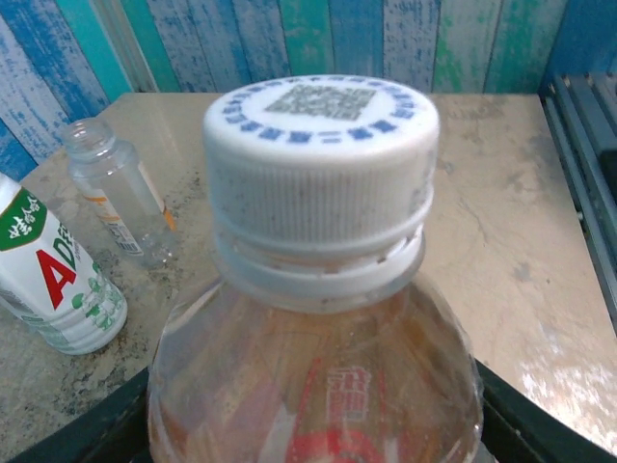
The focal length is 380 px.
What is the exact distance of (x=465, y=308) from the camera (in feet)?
1.024

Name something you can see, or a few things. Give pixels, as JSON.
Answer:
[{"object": "white cap", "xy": [321, 159]}, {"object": "short clear bottle", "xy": [114, 193]}]

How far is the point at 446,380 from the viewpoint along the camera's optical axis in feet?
0.212

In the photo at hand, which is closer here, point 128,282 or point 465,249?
point 465,249

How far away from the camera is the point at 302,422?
5.7cm

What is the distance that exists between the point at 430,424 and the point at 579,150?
507mm

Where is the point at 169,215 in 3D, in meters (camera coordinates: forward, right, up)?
(0.376, -0.141, 0.016)

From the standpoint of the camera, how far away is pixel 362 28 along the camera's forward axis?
584mm

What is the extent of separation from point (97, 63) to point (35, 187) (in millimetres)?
280

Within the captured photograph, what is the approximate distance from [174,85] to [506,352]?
74.2 centimetres

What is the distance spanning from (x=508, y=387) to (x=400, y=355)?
0.074 ft

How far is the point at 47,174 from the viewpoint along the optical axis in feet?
1.774

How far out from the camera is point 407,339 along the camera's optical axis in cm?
6.6

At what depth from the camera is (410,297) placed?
0.070 m

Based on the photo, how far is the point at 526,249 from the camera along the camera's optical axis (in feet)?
1.138

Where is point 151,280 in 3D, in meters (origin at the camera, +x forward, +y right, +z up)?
(0.375, -0.159, -0.048)

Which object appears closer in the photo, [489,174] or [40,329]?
[40,329]

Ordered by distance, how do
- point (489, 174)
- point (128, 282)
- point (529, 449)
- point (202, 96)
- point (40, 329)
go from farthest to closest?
1. point (202, 96)
2. point (489, 174)
3. point (128, 282)
4. point (40, 329)
5. point (529, 449)
